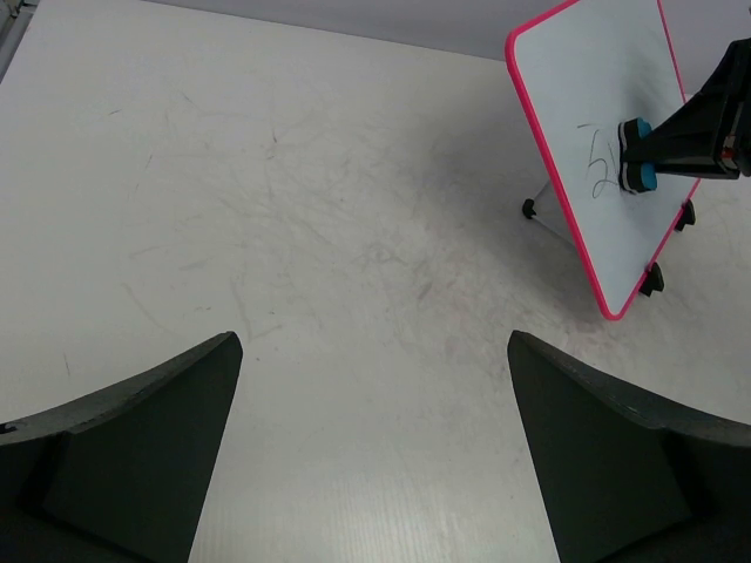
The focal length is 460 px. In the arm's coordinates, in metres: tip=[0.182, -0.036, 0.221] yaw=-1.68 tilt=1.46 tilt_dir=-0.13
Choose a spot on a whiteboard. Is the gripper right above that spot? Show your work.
Whiteboard: at (593, 63)
Going straight down, the gripper lands at: (311, 472)
Offset right in the image ≈ 0.222 m
Offset up in the image ≈ 0.343 m
Image right, in the arm's axes = (cos(yaw), sin(yaw)) = (cos(-1.68), sin(-1.68)) = (-0.109, -0.994)
Image up, in the arm's axes = (-sin(yaw), cos(yaw)) = (0.994, -0.109)
Move = offset right × image right + offset up × image up = 0.222 × (-0.109, -0.994) + 0.343 × (0.994, -0.109) = (0.317, -0.258) m
New position = tip + move = (0.182, -0.036) + (0.317, -0.258) = (0.499, -0.294) m
Distance to move = √(0.317² + (-0.258)²) = 0.409 m
Lined up (within 0.02 m)? 0.409 ≥ 0.02, so no
